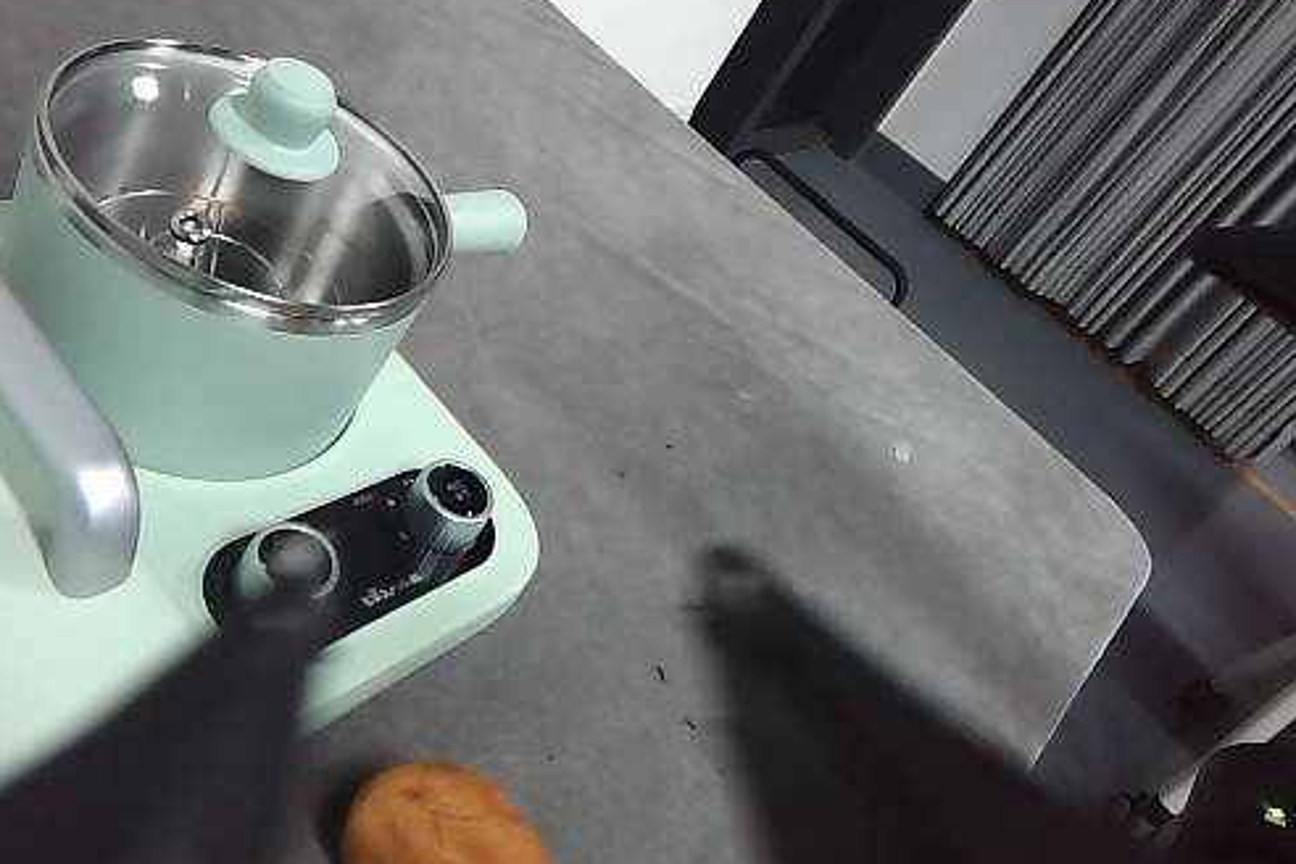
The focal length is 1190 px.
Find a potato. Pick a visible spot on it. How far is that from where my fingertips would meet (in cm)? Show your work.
Where the fingertips would meet: at (527, 588), depth: about 12.3 cm
Potato: at (454, 854), depth: about 39.4 cm
Forward = object depth - fingertip depth = 39.4 - 12.3 = 27.1 cm
Right of the fingertips: about -2.2 cm
Down from the fingertips: about 15.2 cm
Straight-line distance = sqrt(forward^2 + right^2 + down^2) = sqrt(27.1^2 + (-2.2)^2 + 15.2^2) = 31.1 cm
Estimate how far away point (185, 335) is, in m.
0.40
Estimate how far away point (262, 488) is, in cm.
45.5
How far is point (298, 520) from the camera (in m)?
0.45
